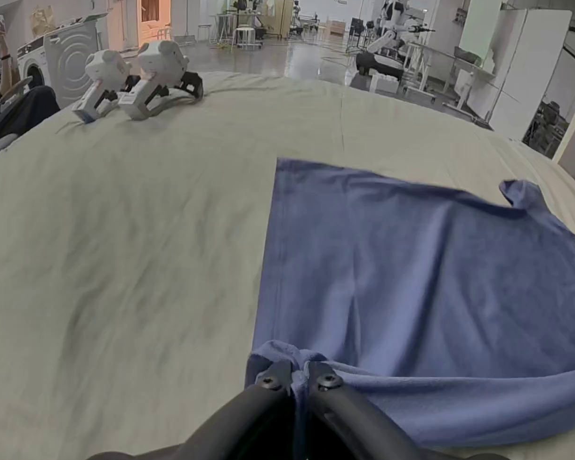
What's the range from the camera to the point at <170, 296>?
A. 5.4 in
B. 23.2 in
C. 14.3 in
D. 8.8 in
D. 8.8 in

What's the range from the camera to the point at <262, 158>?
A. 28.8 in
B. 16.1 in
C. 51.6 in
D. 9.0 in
B. 16.1 in

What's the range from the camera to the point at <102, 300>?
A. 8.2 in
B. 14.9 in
A. 8.2 in

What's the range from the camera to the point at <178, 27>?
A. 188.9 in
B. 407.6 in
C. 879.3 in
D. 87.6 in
A. 188.9 in

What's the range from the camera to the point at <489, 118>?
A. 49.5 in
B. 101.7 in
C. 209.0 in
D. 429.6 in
B. 101.7 in

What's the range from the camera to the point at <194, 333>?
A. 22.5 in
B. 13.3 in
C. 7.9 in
C. 7.9 in

